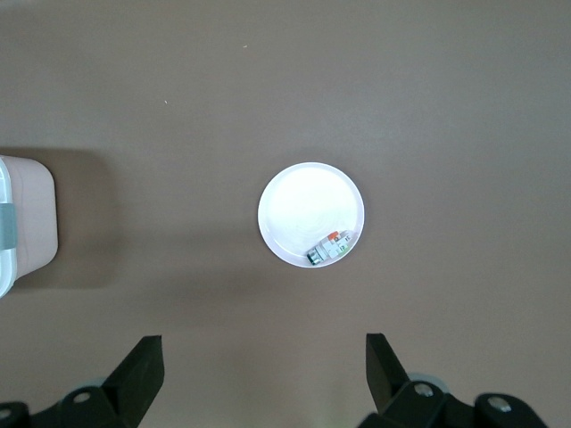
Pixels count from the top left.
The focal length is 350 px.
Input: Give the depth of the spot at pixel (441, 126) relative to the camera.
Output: Around 590 mm
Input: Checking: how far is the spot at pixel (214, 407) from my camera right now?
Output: Around 666 mm
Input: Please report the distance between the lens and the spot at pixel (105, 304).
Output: Around 647 mm
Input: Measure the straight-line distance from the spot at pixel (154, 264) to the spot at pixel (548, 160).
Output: Around 721 mm
